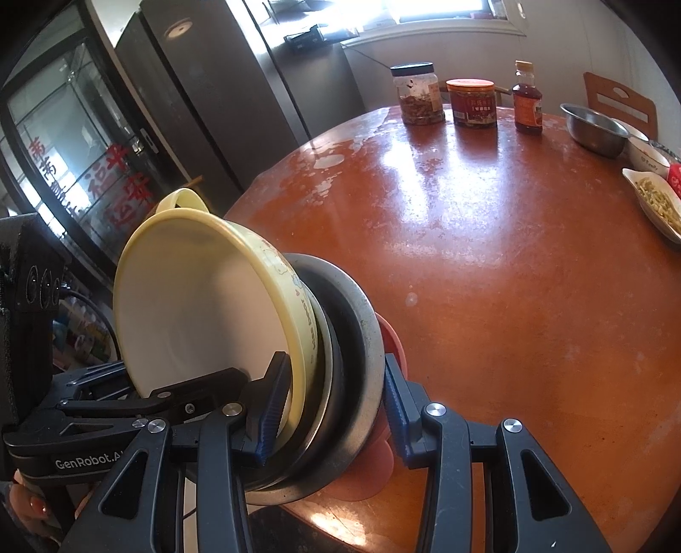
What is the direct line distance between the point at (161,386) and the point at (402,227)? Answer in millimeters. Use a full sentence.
As the crow flies, the point at (161,386) to the point at (402,227) is 266 millimeters.

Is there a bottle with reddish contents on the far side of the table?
Yes, there is.

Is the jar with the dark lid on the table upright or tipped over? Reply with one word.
Upright

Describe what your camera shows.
A gripper holds a tilted stack of bowls and basins by a shiny reddish-brown table, with jars, a bottle and more dishes around the table's far edge.

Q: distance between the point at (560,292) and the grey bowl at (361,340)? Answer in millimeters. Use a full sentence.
Taking depth into account, the point at (560,292) and the grey bowl at (361,340) are 193 millimeters apart.

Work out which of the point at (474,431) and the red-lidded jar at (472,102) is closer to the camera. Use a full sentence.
In the depth comparison of the point at (474,431) and the red-lidded jar at (472,102), the closer one is the point at (474,431).

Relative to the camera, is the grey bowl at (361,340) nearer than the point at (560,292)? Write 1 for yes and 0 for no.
1

